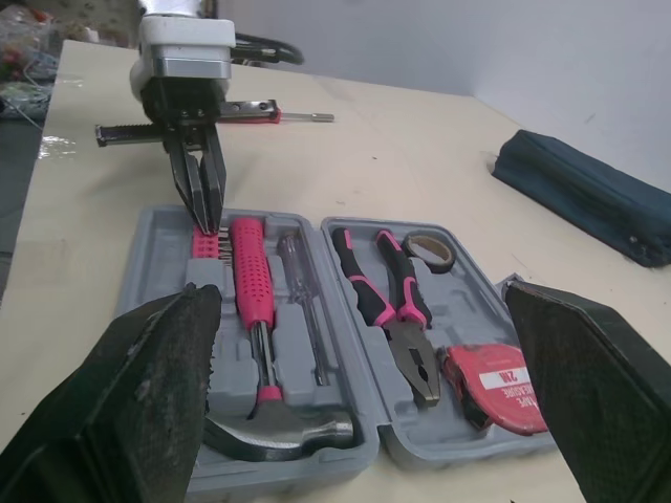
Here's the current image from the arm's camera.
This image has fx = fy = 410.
### Can you tell how far the surface at (x=68, y=287) is from the camera?
24.1 cm

### If you measured from the camera, would the surface at (x=169, y=215) or the surface at (x=33, y=344) be closer?
the surface at (x=33, y=344)

### Checking: how far is the surface at (x=442, y=330) from the surface at (x=167, y=25)?
23.8 cm

### Depth to the surface at (x=556, y=370), please.
7.9 cm

### Need to know the nearer one: the surface at (x=442, y=330) or the surface at (x=391, y=418).
the surface at (x=391, y=418)

### Along the viewing direction, how far away is the surface at (x=167, y=25)?
21.3 cm

